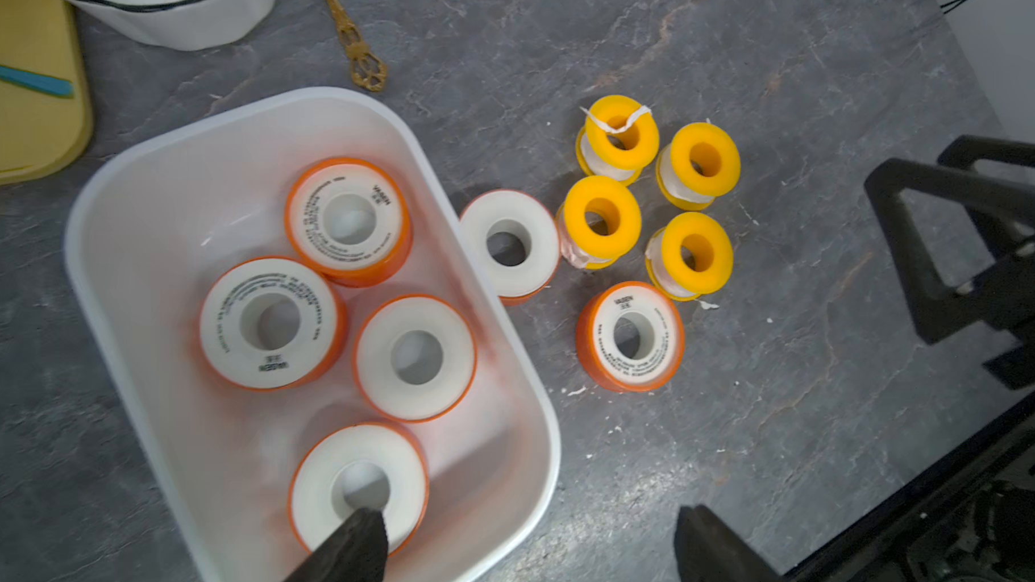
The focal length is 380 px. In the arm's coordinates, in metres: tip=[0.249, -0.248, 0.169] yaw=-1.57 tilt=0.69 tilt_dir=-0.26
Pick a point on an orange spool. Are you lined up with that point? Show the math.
Orange spool: pixel (360, 489)
Where the gripper would land if lowered vertically: (476, 439)
Gap right in the picture ≈ -0.069 m
Gap up in the picture ≈ -0.026 m
Picture right, in the arm's axes = (cos(yaw), sin(yaw)) = (cos(-1.57), sin(-1.57)) = (0.001, -1.000)
Picture up, in the arm's axes = (-sin(yaw), cos(yaw)) = (1.000, 0.001)
Move = gap right × picture right + gap up × picture up = -0.069 × (0.001, -1.000) + (-0.026) × (1.000, 0.001) = (-0.026, 0.069) m
Goal = tip + move = (0.249, -0.248) + (-0.026, 0.069) = (0.223, -0.179) m
Distance to move = √((-0.026)² + 0.069²) = 0.074 m
Lined up (within 0.02 m)? 0.074 ≥ 0.02, so no
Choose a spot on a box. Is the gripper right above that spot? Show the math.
Box: pixel (136, 210)
Where the gripper would land if lowered vertically: (476, 439)
Gap right in the picture ≈ -0.176 m
Gap up in the picture ≈ 0.112 m
Picture right, in the arm's axes = (cos(yaw), sin(yaw)) = (cos(-1.57), sin(-1.57)) = (0.001, -1.000)
Picture up, in the arm's axes = (-sin(yaw), cos(yaw)) = (1.000, 0.001)
Move = gap right × picture right + gap up × picture up = -0.176 × (0.001, -1.000) + 0.112 × (1.000, 0.001) = (0.112, 0.176) m
Goal = tip + move = (0.249, -0.248) + (0.112, 0.176) = (0.361, -0.072) m
Distance to move = √(0.112² + 0.176²) = 0.209 m
Lined up (within 0.02 m)? 0.209 ≥ 0.02, so no
